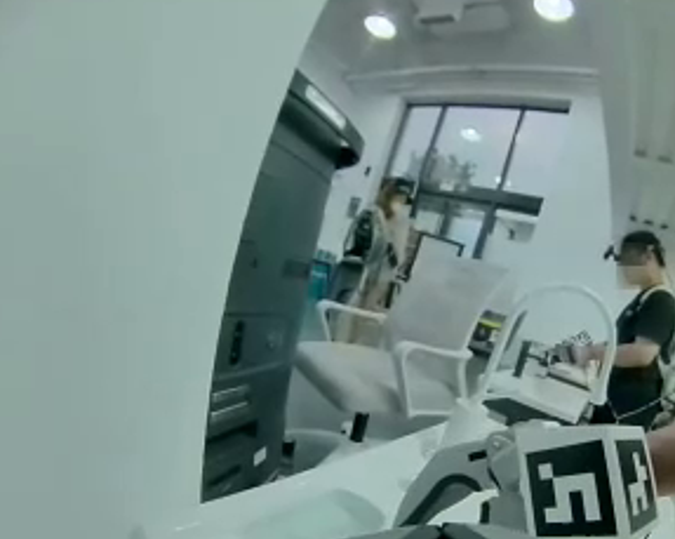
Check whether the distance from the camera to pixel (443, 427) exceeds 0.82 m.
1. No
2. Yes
1.
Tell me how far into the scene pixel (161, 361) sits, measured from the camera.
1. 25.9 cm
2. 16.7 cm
1.
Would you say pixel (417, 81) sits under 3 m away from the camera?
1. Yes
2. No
2.
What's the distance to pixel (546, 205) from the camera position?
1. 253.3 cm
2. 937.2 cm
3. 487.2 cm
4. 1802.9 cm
3.
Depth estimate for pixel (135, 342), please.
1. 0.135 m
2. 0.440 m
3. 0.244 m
3.
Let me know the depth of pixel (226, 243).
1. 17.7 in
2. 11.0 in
2.
